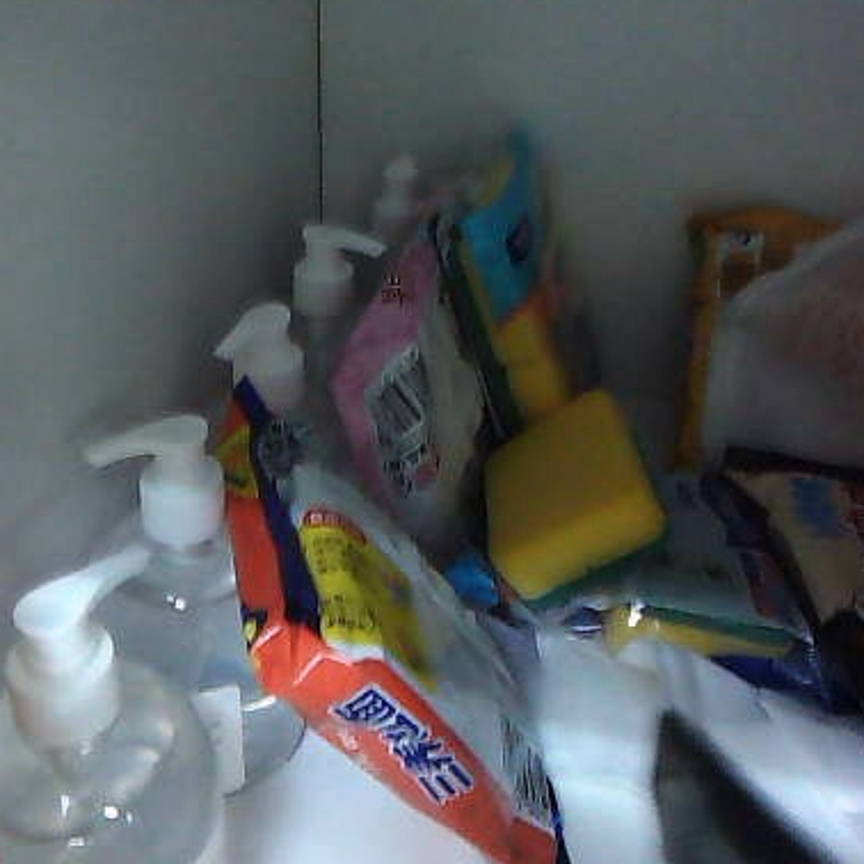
The physical width of the yellow sponge at (570, 494) comes out to 3 inches.
The z-distance from the camera to the yellow sponge at (570, 494) is 18 inches.
